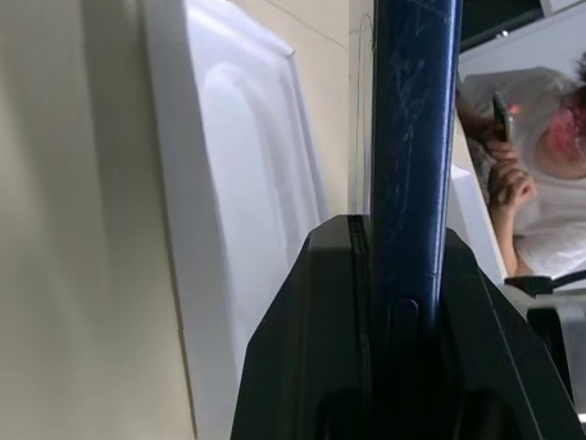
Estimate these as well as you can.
> depth of the person at (564,168)
93.0 centimeters
> depth of the spot at pixel (390,122)
6.1 centimeters
> depth of the spot at pixel (426,271)
6.3 centimeters
> depth of the spot at pixel (140,125)
20.7 centimeters
> depth of the spot at pixel (310,31)
38.6 centimeters
> depth of the spot at pixel (132,32)
21.8 centimeters
